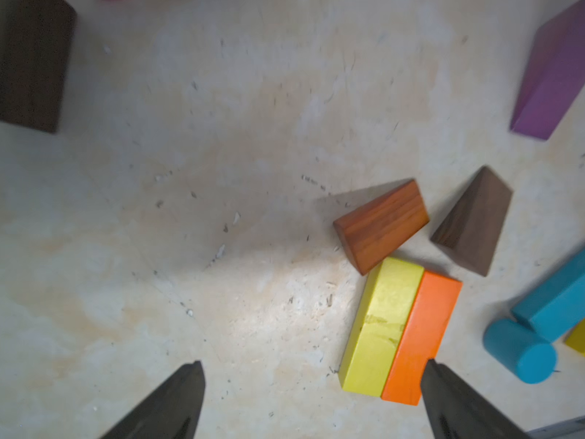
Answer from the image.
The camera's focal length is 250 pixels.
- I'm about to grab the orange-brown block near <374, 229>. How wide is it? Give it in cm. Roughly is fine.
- Approximately 3 centimetres.
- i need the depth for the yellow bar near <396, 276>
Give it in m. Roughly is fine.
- Approximately 0.15 metres.
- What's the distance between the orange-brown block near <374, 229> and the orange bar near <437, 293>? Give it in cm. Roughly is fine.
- Approximately 6 centimetres.
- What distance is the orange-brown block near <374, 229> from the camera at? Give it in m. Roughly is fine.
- Approximately 0.14 metres.
